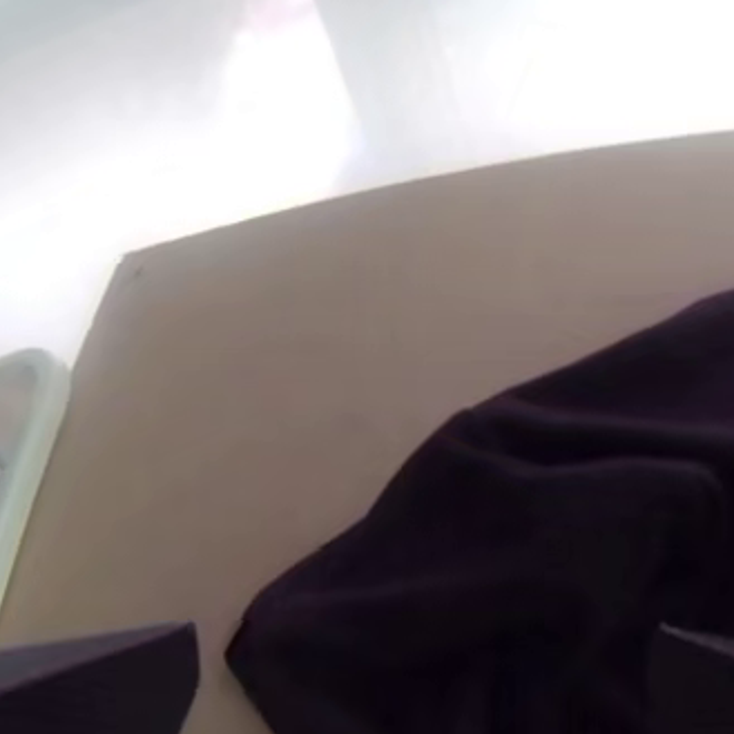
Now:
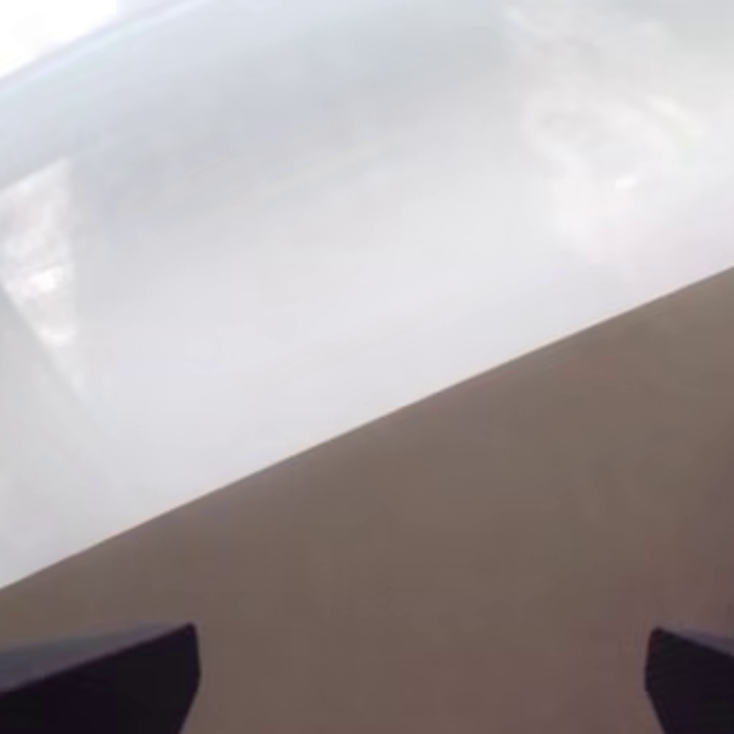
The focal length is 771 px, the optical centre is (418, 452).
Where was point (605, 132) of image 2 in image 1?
out of view
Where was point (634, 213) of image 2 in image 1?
out of view
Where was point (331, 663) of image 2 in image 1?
out of view
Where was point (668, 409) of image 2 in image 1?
out of view
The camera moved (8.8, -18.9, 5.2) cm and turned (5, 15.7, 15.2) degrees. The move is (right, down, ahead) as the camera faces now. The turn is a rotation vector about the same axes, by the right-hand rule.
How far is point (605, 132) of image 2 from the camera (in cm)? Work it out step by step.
In image 1: out of view, so can't triangulate
Depth by eye: about 47.4 cm
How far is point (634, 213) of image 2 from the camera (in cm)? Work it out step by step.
In image 1: out of view, so can't triangulate
Depth by eye: about 52.9 cm
